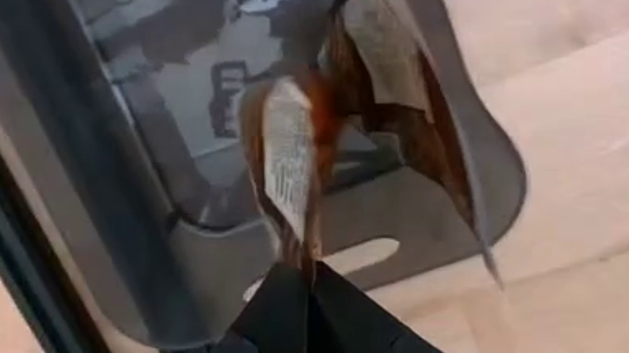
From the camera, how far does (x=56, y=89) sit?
0.219 meters

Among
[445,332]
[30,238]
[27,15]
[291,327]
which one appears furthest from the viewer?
[445,332]

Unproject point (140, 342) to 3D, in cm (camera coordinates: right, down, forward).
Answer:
(-8.3, 7.9, 24.3)

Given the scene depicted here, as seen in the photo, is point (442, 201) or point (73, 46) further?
point (442, 201)

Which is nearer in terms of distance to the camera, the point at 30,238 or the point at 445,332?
the point at 30,238

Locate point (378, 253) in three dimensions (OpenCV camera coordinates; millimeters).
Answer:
(29, 36, 250)

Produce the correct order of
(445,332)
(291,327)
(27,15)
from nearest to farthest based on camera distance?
(291,327)
(27,15)
(445,332)

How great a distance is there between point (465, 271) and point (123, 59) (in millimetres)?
180

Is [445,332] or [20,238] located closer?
[20,238]

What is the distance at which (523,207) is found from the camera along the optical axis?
9.65 inches

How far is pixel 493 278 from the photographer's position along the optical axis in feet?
0.835

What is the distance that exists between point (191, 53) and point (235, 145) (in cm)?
4.3

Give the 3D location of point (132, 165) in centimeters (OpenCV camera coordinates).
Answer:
(-8.3, -0.5, 23.3)

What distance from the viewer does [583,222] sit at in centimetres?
24.8

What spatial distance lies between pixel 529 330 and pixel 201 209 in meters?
0.166

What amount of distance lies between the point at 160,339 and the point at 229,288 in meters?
0.040

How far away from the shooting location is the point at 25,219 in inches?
9.25

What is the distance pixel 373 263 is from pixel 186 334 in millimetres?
95

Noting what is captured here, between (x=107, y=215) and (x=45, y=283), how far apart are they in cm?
4.7

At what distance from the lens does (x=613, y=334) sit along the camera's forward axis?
0.263m

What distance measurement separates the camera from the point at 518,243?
250mm

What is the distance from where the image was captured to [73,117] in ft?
0.731

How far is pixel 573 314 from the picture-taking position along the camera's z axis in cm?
26.0
